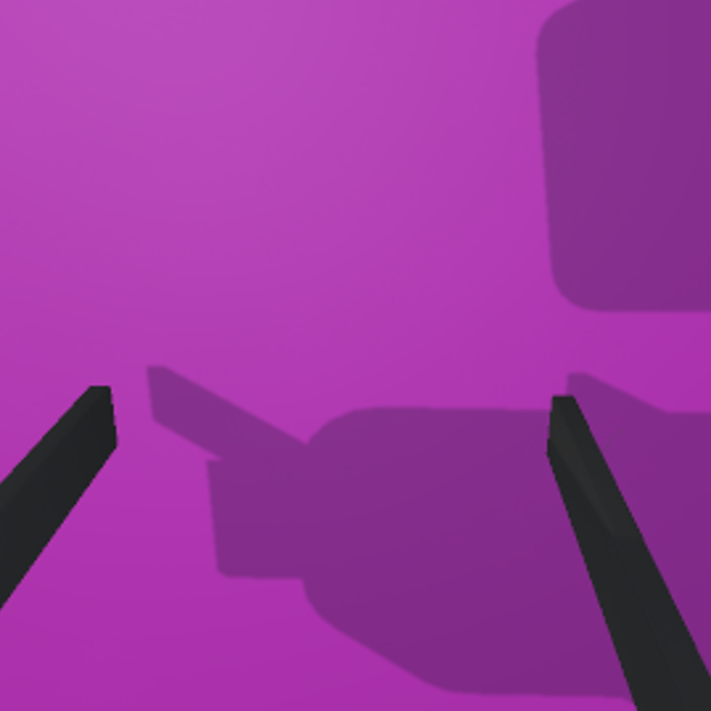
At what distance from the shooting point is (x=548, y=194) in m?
0.106

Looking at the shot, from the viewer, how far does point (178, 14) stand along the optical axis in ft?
0.322

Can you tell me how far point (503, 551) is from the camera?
135 millimetres

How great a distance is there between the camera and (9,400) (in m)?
0.127

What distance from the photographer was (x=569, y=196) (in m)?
0.106

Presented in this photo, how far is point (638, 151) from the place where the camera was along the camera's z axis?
0.103m

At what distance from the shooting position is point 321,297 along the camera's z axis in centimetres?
11.5
